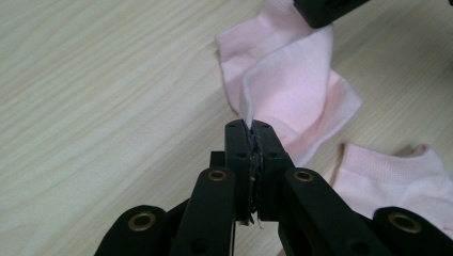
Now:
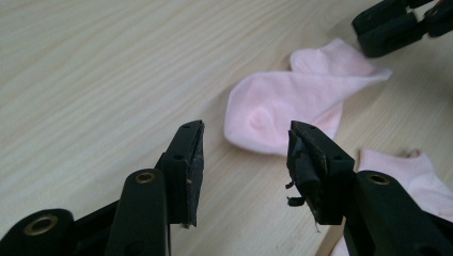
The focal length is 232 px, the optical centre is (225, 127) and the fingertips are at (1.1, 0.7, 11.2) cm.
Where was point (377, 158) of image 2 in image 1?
[364, 156]
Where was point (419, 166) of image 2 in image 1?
[421, 167]
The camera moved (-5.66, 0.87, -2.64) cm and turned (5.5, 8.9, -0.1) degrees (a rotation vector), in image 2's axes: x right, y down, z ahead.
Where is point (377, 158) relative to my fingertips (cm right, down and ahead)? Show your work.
Same point in image 1: (364, 156)
Lens distortion: small
Corrected for the turn = (364, 156) rotated by (-5.5, -8.9, 0.1) degrees = (321, 176)
Shift in x = 321 − 377 = -56 px
Pixels from centre = 321 − 225 = 96 px
Depth = (focal length × move right − pixels from centre × move ahead) / shift = (232 × (-5.66) − 96 × (-2.64)) / (-56) = (-1313.12 − (-253.44)) / (-56) = -1059.68 / (-56) = 18.9 cm
Right of the camera = (x − centre x) × depth / focal length = (377 − 225) × 18.9 / 232 = 12.4 cm
Down from the camera = (y − centre y) × depth / focal length = (158 − 127) × 18.9 / 232 = 2.5 cm
From the fingertips = (right, down, depth) − fingertips = (12.4, 2.5, 18.9) − (1.1, 0.7, 11.2) = (11.3, 1.8, 7.7) cm
Between the fingers? no
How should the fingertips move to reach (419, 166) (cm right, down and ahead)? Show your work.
Same point in image 1: (421, 167)
Lens distortion: small
Corrected for the turn = (421, 167) rotated by (-5.5, -8.9, 0.1) degrees = (369, 185)
Shift in x = 369 − 419 = -50 px
Pixels from centre = 369 − 225 = 144 px
Depth = (focal length × move right − pixels from centre × move ahead) / shift = (232 × (-5.66) − 144 × (-2.64)) / (-50) = (-1313.12 − (-380.16)) / (-50) = -932.96 / (-50) = 18.7 cm
Right of the camera ≈ 15.8 cm
Down from the camera ≈ 3.2 cm
From the fingertips = (right, down, depth) − fingertips = (15.8, 3.2, 18.7) − (1.1, 0.7, 11.2) = (14.7, 2.5, 7.5) cm
Between the fingers? no
